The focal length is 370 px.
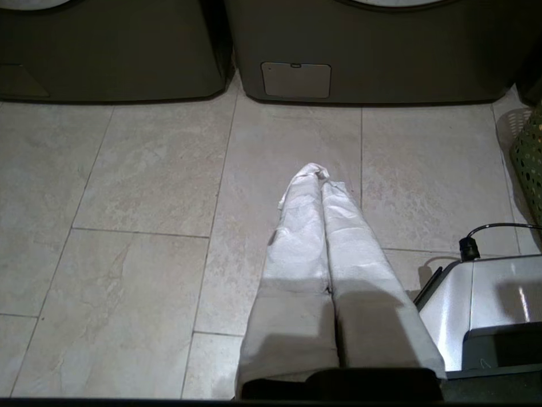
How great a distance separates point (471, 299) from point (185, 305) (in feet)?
1.733

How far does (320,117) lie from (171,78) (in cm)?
37.6

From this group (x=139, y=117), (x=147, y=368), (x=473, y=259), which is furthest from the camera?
(x=139, y=117)

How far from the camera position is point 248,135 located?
3.035 feet

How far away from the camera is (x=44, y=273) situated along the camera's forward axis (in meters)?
0.818

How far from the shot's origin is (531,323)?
1.543 feet

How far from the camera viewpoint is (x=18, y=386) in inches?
28.41

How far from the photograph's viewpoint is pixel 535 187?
73.6cm

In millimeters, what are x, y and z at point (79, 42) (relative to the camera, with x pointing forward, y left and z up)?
(816, 415, 350)

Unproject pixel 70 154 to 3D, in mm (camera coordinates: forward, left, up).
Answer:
(949, 506, 123)

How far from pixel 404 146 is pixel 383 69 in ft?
0.607

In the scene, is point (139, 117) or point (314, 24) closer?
point (314, 24)

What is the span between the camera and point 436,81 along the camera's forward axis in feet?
2.741

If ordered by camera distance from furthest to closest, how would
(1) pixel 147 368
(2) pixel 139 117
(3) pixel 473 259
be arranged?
1. (2) pixel 139 117
2. (1) pixel 147 368
3. (3) pixel 473 259

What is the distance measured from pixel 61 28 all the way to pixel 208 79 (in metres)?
0.319

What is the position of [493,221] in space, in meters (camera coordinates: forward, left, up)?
(0.777, -0.479, -0.038)

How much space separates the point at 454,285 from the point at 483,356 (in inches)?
3.77

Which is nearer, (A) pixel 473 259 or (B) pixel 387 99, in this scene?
(A) pixel 473 259

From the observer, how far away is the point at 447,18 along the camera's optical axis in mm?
692

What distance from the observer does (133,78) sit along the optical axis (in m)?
0.909

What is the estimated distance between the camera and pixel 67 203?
0.890 meters

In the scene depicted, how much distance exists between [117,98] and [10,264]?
46.8 cm

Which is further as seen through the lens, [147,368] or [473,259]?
[147,368]
